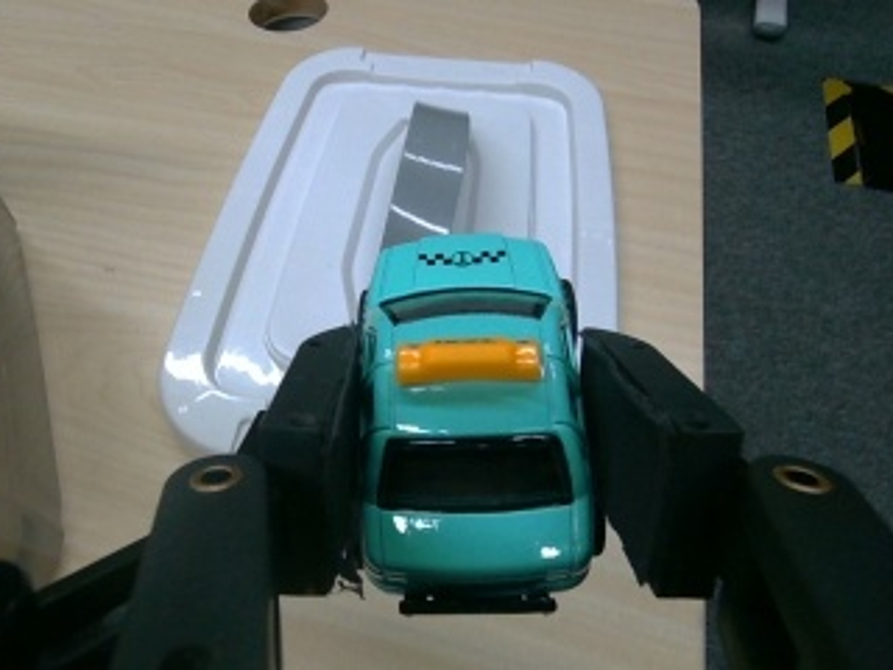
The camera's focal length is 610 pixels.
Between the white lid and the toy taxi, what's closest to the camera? The toy taxi
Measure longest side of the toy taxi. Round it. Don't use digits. Six centimetres
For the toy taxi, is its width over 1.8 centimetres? Yes
